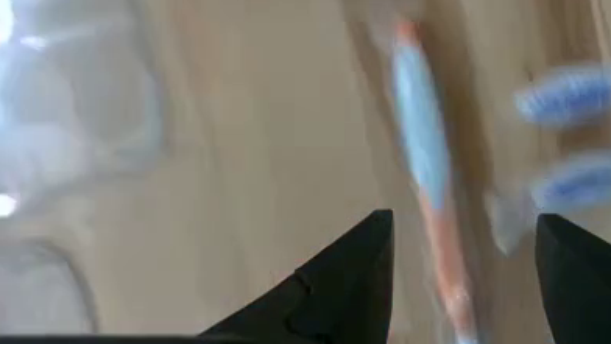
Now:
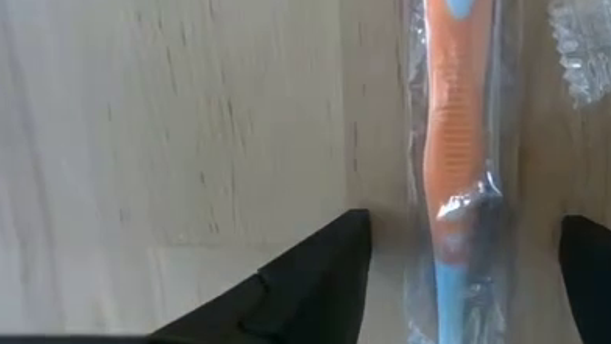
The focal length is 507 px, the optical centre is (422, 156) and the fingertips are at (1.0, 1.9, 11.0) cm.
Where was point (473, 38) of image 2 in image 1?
[447, 222]
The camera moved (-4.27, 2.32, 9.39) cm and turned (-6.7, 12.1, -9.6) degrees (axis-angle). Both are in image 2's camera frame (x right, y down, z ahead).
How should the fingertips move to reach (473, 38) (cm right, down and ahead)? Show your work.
Same point in image 1: (447, 222)
Lens distortion: small
With the camera's turn undone = (447, 222) rotated by (6.7, -12.1, 9.6) degrees = (333, 157)
Parallax in x = 333 - 473 = -140 px
Pixels from centre = 333 - 422 = -89 px
Depth = (focal length × move right - pixels from centre × move ahead) / parallax = (507 × (-4.27) - (-89) × 9.39) / (-140) = (-2164.89 - (-835.71)) / (-140) = -1329.18 / (-140) = 9.5 cm
Right of the camera = (x - centre x) × depth / focal length = (473 - 422) × 9.5 / 507 = 1.0 cm
Down from the camera = (y - centre y) × depth / focal length = (38 - 156) × 9.5 / 507 = -2.2 cm
Offset = (right, down, depth) - fingertips = (1.0, -2.2, 9.5) - (1.0, 1.9, 11.0) = (0.0, -4.1, -1.5) cm
If I closed now, would that point be between the fingertips? no
